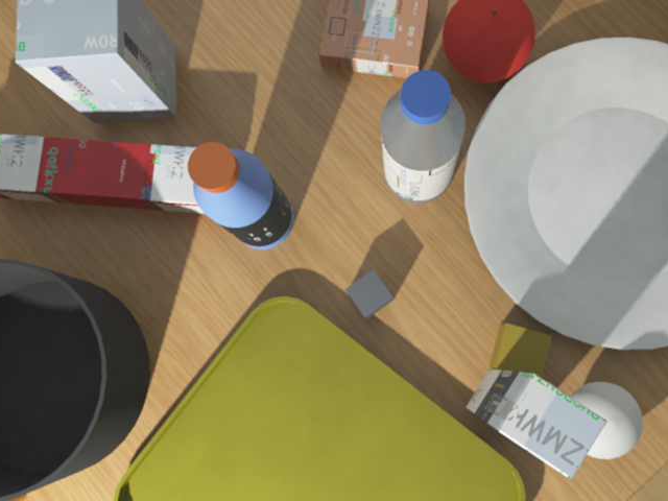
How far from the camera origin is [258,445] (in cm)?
57.6

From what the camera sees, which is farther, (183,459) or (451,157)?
(183,459)

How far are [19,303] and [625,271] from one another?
19.89 inches

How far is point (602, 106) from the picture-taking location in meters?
0.590

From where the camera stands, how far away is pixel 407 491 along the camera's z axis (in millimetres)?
559

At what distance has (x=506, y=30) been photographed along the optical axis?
0.542 m

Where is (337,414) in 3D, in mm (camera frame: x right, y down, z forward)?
(3, 133, 573)

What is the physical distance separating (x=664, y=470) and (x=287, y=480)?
1.073 metres

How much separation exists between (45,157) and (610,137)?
0.467 m

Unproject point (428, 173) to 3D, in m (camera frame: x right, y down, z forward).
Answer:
(0.067, -0.054, 0.499)

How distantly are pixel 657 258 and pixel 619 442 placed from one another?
0.157 metres

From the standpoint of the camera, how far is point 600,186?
1.904 feet

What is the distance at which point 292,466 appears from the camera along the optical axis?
0.571 metres

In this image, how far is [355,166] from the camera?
1.990ft

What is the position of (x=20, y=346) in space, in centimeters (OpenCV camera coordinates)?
(-26.2, 8.0, 60.6)

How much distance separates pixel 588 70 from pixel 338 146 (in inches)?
8.60

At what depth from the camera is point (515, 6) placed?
54.7 cm

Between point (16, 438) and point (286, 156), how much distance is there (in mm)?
323

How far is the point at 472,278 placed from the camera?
0.583m
